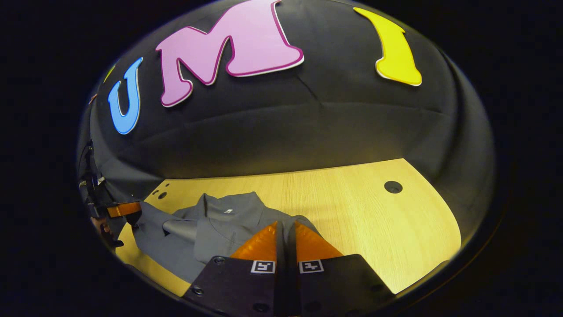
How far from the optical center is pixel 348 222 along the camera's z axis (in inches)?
9.94

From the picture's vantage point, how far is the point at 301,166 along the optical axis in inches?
16.54

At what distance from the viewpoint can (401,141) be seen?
0.32 meters

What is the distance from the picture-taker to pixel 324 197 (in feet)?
1.09

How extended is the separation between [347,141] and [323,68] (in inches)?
8.54

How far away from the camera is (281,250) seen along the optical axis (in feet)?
0.28

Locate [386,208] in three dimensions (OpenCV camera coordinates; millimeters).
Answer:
(245, 122, 248)

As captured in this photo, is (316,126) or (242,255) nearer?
(242,255)

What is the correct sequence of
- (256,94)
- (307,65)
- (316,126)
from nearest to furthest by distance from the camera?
(307,65) → (256,94) → (316,126)

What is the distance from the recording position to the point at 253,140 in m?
0.35

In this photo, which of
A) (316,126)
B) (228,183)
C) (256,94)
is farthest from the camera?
(228,183)

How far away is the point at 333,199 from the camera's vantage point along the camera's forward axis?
0.32 m

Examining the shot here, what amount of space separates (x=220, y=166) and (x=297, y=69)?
15.24 inches

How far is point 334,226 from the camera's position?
0.25 metres

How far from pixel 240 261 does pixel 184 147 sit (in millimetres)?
433

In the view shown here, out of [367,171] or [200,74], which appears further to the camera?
[367,171]

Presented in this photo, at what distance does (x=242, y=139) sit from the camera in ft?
1.14

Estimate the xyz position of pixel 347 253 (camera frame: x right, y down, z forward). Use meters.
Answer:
(0.121, 0.192, 0.188)

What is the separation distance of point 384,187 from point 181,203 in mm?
647

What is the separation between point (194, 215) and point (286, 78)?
45.0 cm

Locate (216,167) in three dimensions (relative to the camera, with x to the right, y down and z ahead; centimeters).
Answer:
(-22.2, 2.2, 43.9)

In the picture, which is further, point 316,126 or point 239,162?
point 239,162

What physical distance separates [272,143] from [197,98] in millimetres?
231
